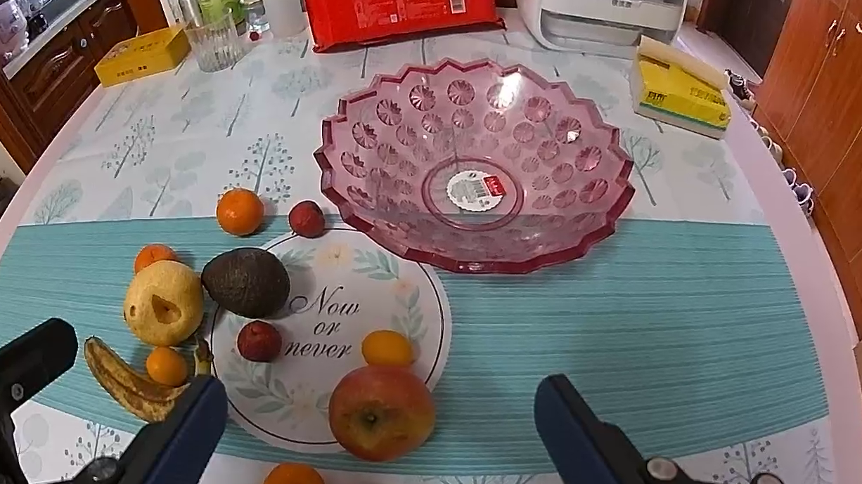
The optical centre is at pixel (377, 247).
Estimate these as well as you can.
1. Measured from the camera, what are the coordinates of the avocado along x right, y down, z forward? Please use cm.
(-10.1, 1.6, 31.7)
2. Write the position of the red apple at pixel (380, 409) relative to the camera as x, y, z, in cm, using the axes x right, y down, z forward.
(0.0, 8.8, 24.4)
